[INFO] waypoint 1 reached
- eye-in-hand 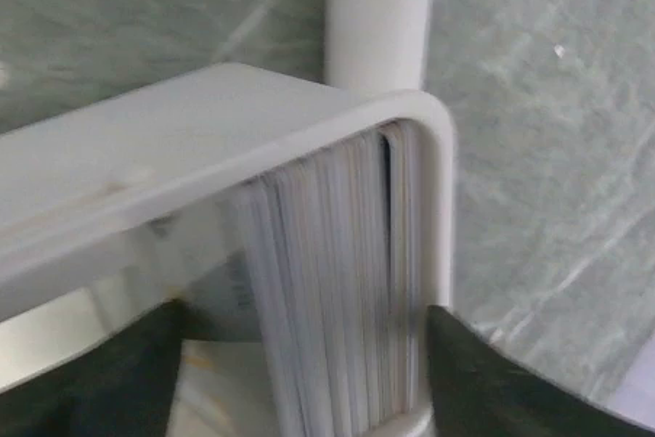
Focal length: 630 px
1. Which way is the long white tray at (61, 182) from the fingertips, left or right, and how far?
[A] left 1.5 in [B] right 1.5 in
A
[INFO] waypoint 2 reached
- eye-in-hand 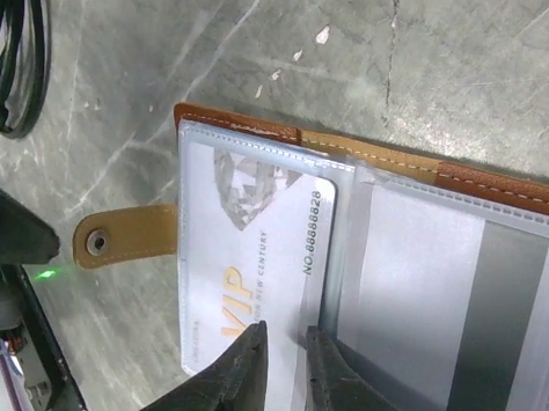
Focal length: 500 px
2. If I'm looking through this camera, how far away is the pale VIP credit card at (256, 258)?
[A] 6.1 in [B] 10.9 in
A
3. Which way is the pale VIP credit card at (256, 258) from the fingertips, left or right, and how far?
left 0.4 in
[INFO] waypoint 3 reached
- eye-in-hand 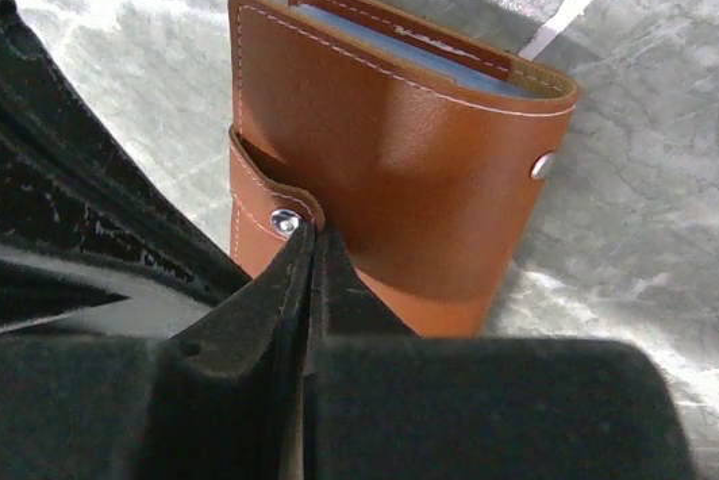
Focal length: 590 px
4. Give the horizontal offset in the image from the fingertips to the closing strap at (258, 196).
left 0.6 in
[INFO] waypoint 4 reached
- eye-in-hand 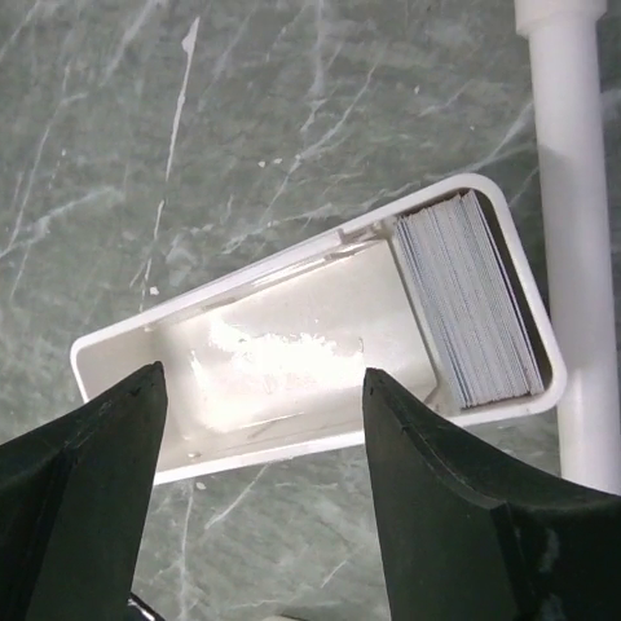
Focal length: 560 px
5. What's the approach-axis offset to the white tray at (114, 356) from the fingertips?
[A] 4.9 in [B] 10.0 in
A
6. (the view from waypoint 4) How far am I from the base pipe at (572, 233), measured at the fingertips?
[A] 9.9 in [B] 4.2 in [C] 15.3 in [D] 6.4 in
D
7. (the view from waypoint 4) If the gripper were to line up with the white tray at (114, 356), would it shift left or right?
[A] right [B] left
B
